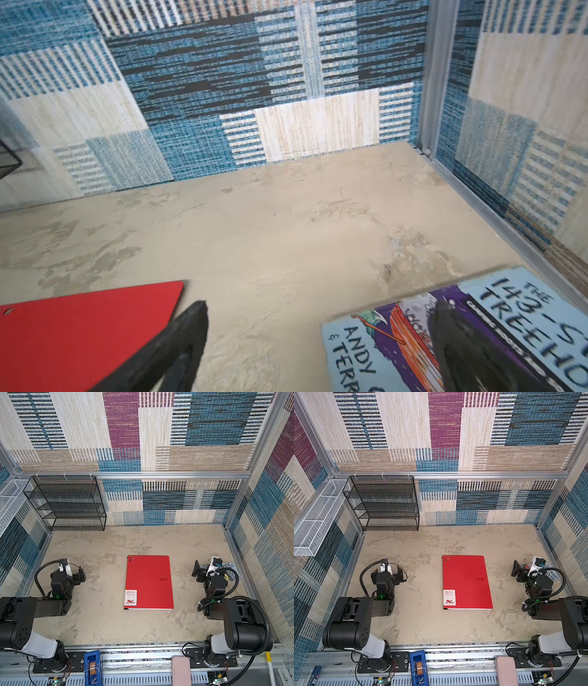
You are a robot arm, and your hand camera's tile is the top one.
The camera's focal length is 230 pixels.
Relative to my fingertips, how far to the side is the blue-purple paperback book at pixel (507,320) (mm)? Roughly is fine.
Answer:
148 mm right
